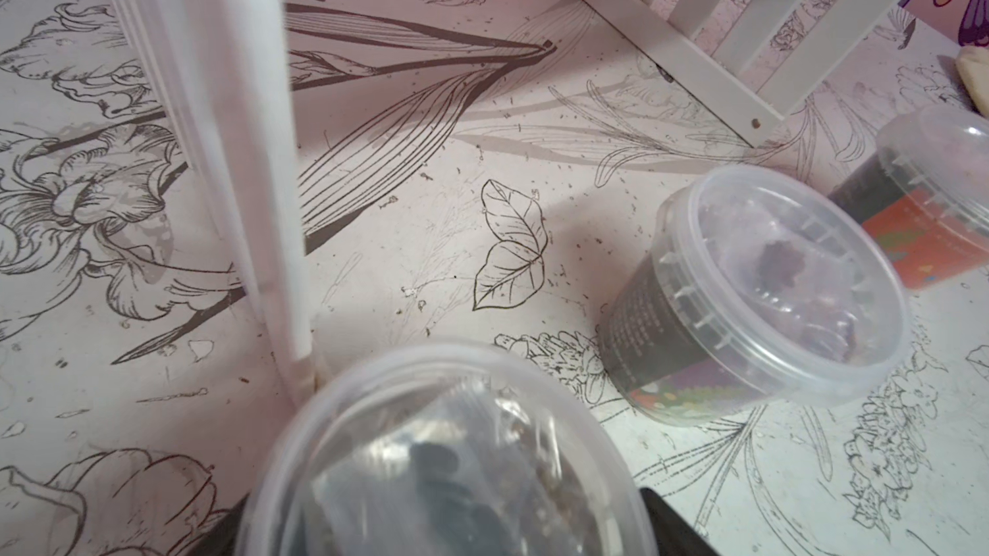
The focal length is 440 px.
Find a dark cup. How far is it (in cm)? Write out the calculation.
Pixel: (755, 294)
Edge pixels: (733, 166), (764, 401)
Apparent span = √((764 − 733)² + (401 − 166)²) = 237 px
Actual span ≈ 6.5 cm
Distance = focal length × actual span / apparent span = 440 × 6.5 / 237 = 12.1 cm
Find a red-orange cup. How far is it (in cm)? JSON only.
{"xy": [967, 199], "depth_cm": 16.5}
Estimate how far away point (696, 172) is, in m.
0.24
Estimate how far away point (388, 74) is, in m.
0.23
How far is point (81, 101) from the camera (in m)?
0.18
